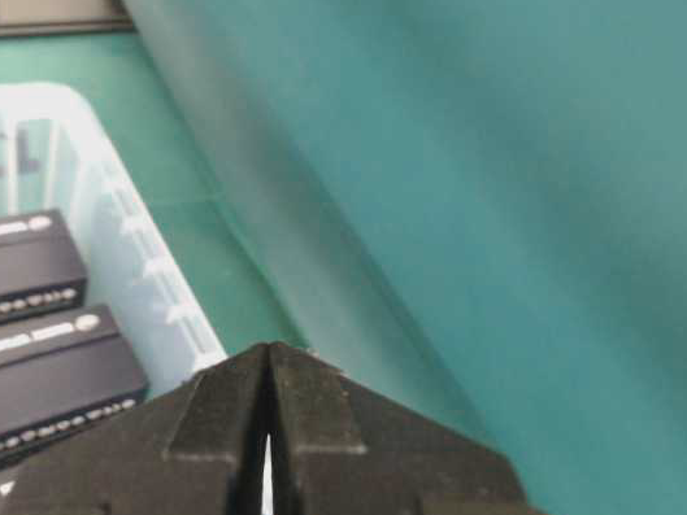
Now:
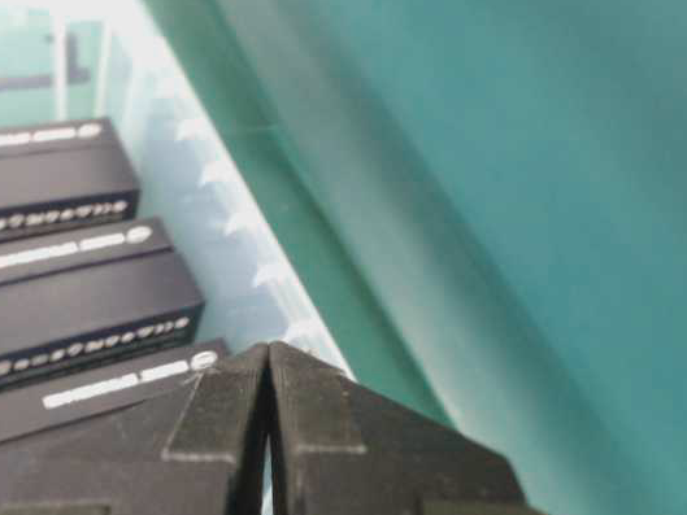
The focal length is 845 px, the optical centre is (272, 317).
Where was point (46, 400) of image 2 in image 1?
[2, 487]
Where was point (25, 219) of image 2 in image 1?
out of view
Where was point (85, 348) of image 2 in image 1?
[38, 433]
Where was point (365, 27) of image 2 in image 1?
[296, 105]
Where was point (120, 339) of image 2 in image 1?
[70, 423]
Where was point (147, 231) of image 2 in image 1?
[95, 319]
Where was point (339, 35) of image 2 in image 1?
[273, 110]
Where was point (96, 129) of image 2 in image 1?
[45, 221]
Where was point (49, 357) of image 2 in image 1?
[5, 444]
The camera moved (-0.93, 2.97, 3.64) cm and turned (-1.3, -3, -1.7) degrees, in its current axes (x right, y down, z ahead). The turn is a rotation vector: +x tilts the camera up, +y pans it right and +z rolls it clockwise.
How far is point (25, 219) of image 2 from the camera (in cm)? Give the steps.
In image 1: out of view, so can't triangulate
Estimated depth: about 40.6 cm
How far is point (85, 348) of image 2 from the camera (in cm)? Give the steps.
In image 1: (38, 433)
Lens distortion: small
With the camera's turn undone = (38, 433) rotated by (1.3, 3, 1.7) degrees = (83, 406)
Disparity in y = 406 - 348 = 58 px
Pixels from centre = 406 - 317 = 89 px
Depth = (focal length * move down - pixels from centre * move ahead) / disparity = (845 * 2.97 - 89 * 3.64) / 58 = (2509.65 - 323.96) / 58 = 2185.69 / 58 = 37.7 cm
